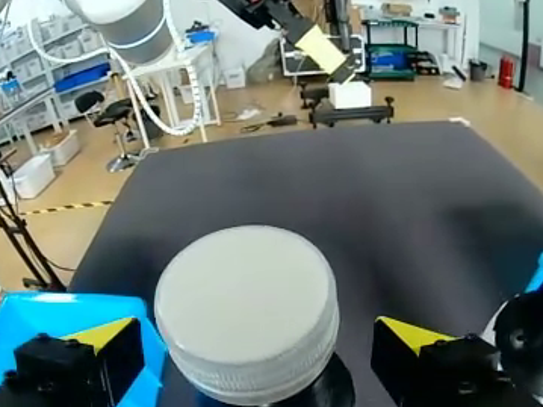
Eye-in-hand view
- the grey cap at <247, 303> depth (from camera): 7.3 cm
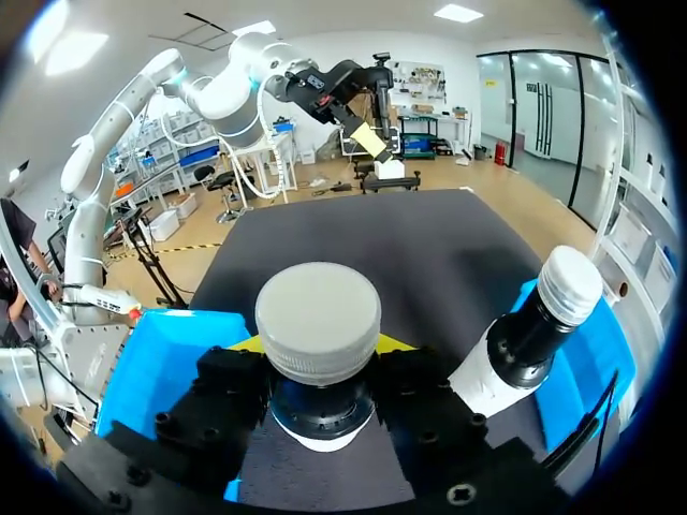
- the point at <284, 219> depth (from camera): 53.8 cm
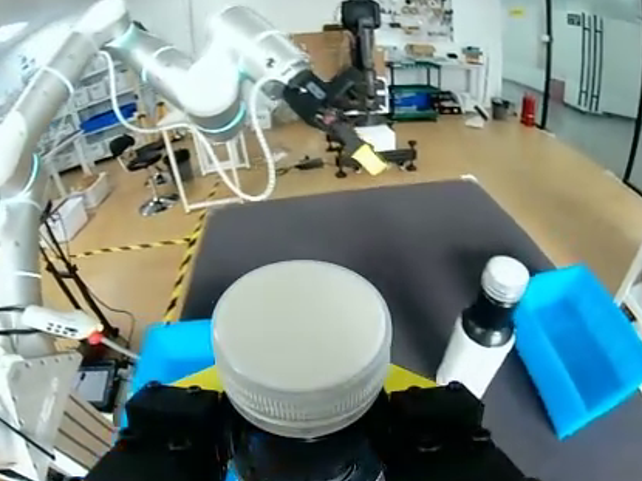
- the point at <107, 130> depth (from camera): 338.8 cm
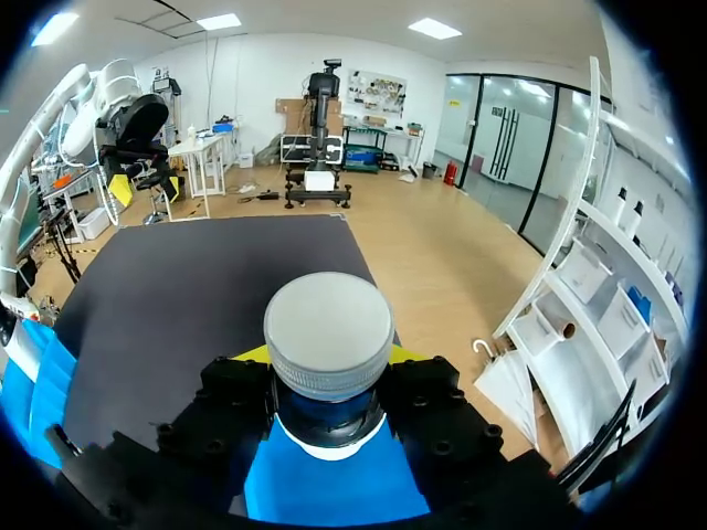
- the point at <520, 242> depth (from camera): 230.6 cm
